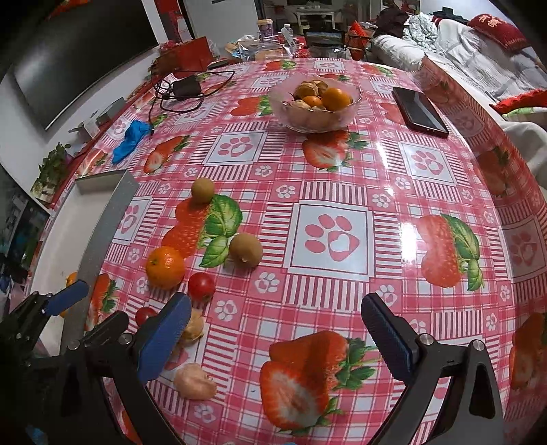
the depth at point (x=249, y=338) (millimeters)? 145
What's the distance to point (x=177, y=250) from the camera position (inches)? 7.6
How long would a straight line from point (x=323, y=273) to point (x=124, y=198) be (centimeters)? 26.5
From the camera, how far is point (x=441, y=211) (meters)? 0.169
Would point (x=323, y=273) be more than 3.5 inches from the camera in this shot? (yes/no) Yes
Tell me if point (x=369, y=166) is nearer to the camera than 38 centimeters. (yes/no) Yes
